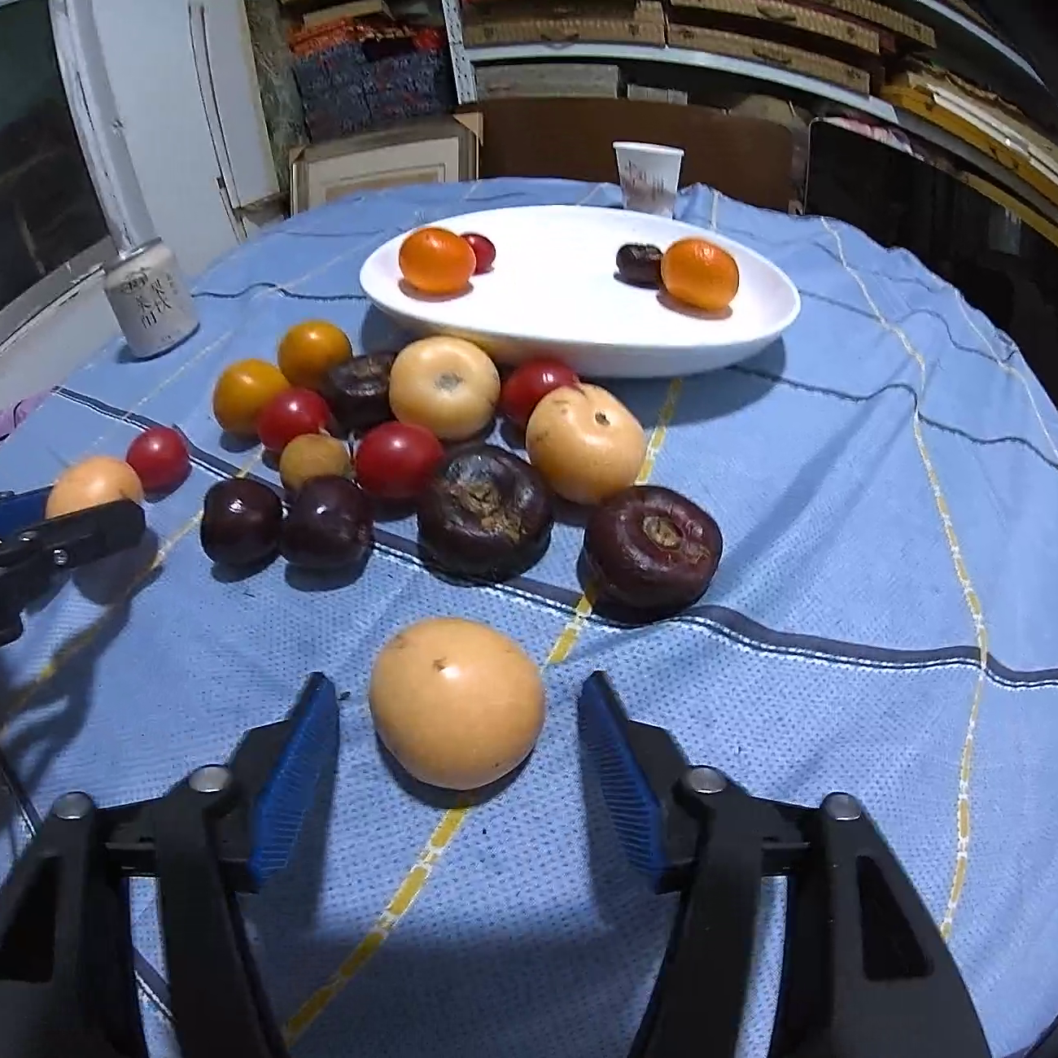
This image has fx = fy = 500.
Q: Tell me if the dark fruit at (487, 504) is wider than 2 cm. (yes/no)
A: yes
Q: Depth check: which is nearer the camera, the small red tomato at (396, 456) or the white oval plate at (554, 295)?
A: the small red tomato
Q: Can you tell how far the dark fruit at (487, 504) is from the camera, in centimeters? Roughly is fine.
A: around 15 cm
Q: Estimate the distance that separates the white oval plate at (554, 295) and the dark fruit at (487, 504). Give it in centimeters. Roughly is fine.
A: around 19 cm
